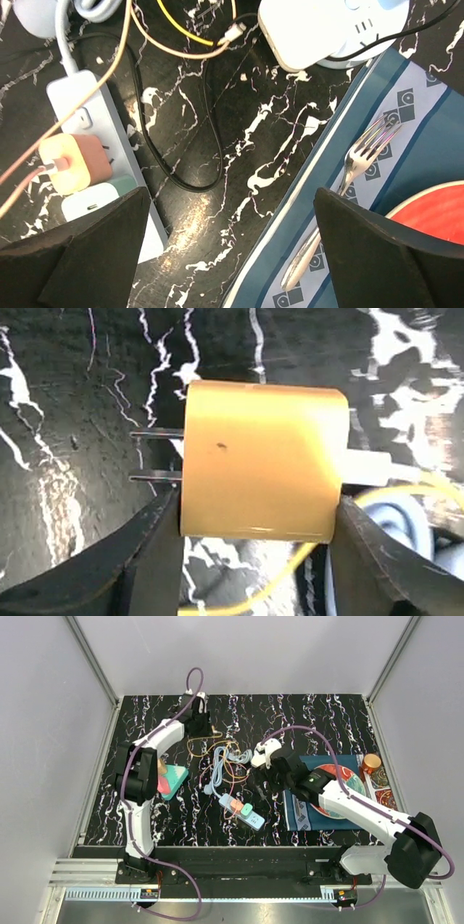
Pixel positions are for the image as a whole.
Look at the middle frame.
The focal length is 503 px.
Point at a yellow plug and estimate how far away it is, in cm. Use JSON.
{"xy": [264, 460], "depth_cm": 12.8}
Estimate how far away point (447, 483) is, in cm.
23.3
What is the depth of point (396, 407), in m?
0.22
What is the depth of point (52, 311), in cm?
18.9
